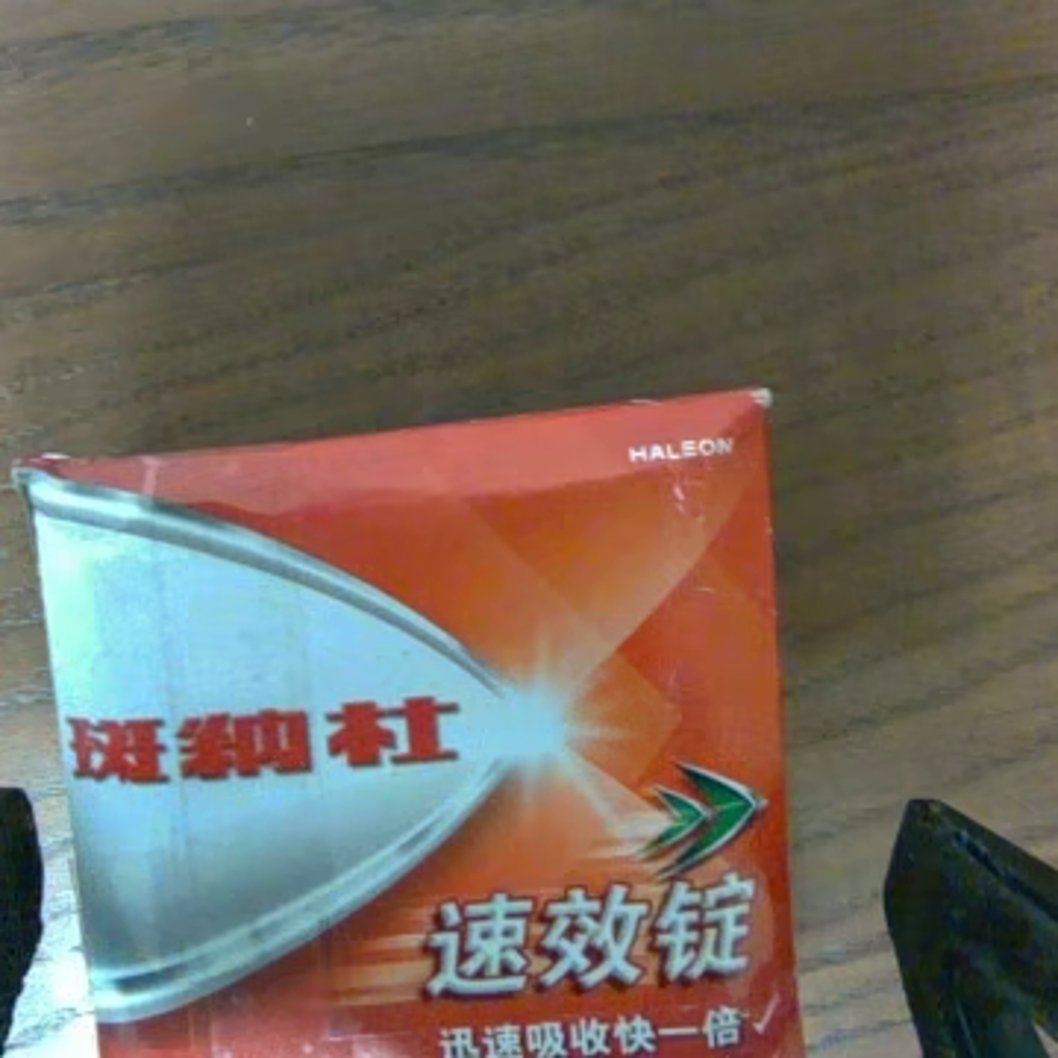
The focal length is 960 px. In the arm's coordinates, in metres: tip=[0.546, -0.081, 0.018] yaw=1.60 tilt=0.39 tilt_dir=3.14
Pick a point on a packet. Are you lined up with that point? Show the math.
Packet: pixel (415, 633)
Spot straight below the gripper: (459, 875)
Offset right in the image ≈ -0.004 m
Offset up in the image ≈ 0.026 m
Image right, in the arm's axes = (cos(yaw), sin(yaw)) = (cos(1.60), sin(1.60)) = (-0.029, 1.000)
Image up, in the arm's axes = (-sin(yaw), cos(yaw)) = (-1.000, -0.029)
Move = offset right * image right + offset up * image up = -0.004 * (-0.029, 1.000) + 0.026 * (-1.000, -0.029) = (-0.026, -0.005) m
New position = tip + move = (0.546, -0.081) + (-0.026, -0.005) = (0.520, -0.086) m
Length of the move = sqrt((-0.026)^2 + (-0.005)^2) = 0.026 m
Lined up (within 0.02 m)? 0.026 >= 0.02, so no
